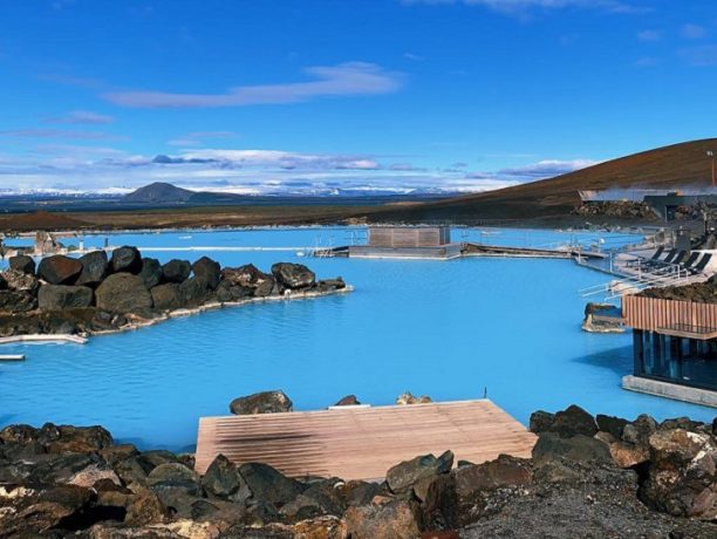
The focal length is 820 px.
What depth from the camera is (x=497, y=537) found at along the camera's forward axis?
6.20m

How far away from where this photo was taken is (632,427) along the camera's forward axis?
9.79 m

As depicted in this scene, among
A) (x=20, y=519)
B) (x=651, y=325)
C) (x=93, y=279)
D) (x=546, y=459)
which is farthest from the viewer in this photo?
(x=93, y=279)

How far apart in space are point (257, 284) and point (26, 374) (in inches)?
373

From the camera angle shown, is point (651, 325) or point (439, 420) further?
point (651, 325)

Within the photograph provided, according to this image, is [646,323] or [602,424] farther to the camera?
[646,323]

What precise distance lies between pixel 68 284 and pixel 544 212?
50.4 metres

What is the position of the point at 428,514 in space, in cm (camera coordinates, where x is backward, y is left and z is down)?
(-693, -59, 207)

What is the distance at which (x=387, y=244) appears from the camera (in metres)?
35.5

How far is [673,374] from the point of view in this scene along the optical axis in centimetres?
1218

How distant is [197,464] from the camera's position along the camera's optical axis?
8711mm

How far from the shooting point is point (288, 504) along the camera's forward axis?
739cm

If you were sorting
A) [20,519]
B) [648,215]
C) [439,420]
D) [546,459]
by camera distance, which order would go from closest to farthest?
1. [20,519]
2. [546,459]
3. [439,420]
4. [648,215]

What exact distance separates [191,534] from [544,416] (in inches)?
222

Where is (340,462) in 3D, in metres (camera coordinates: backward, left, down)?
(-8.65, 0.19, 2.03)

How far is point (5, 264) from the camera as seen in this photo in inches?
1395

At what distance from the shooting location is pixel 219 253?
130 ft

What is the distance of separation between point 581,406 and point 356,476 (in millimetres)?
5591

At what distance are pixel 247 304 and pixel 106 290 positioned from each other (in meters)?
3.98

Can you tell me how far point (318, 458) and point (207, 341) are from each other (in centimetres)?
989

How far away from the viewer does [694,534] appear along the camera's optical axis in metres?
6.17

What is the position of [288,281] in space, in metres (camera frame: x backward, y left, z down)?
(-24.11, 2.05, 0.36)

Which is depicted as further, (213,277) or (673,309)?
(213,277)
